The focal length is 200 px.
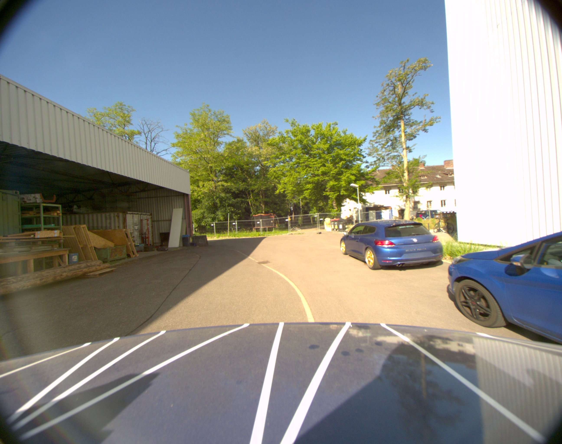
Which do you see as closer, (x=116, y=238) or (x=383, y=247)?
(x=383, y=247)

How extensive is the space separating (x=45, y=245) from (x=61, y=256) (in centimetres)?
96

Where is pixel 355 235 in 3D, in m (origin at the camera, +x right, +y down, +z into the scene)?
(2.71, 0.42, 7.35)

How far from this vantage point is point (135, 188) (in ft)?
49.5

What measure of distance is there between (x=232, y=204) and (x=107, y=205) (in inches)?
558

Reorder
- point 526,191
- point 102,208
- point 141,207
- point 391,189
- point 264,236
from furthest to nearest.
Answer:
point 391,189
point 264,236
point 141,207
point 102,208
point 526,191

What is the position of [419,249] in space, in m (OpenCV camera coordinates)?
(3.34, 0.61, 4.79)

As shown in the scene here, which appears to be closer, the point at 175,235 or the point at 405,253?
the point at 405,253

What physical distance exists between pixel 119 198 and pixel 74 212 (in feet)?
8.15

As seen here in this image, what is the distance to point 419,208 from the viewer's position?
39.9 meters

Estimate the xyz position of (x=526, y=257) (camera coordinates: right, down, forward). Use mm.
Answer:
(2507, 335, 2025)

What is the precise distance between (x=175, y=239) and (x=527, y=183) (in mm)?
17304

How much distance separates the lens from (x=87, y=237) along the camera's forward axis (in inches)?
316

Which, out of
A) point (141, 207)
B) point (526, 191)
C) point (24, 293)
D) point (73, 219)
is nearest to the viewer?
point (24, 293)

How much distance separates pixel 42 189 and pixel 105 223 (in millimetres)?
6142

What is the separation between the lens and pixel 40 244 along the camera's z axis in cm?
609

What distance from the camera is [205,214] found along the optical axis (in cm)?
2622

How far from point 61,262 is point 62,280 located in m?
3.04

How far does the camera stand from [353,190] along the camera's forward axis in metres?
27.1

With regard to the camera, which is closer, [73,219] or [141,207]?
[73,219]

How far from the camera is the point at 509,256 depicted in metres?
2.22

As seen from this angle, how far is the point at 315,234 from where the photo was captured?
18066mm

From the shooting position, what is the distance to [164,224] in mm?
15079
